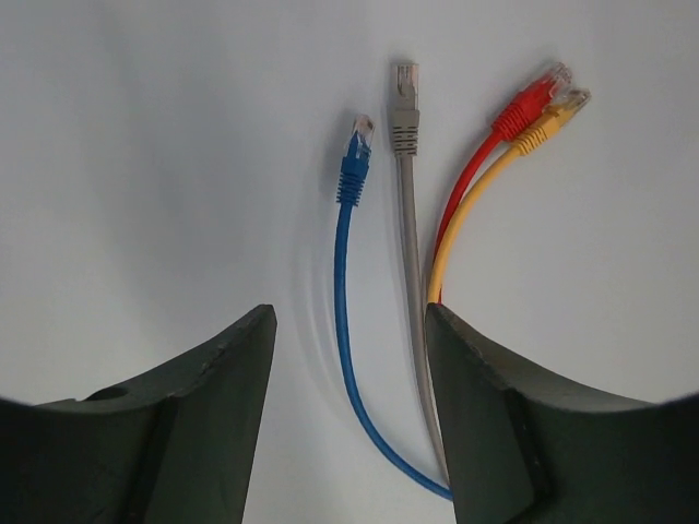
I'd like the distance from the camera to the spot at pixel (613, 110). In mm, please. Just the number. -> 217
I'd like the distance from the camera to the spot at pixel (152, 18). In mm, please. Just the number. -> 190
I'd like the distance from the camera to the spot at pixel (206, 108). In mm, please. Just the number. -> 202
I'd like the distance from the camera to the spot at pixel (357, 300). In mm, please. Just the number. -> 234
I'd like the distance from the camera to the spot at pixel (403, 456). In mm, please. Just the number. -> 266
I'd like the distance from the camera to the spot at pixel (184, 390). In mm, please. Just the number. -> 77
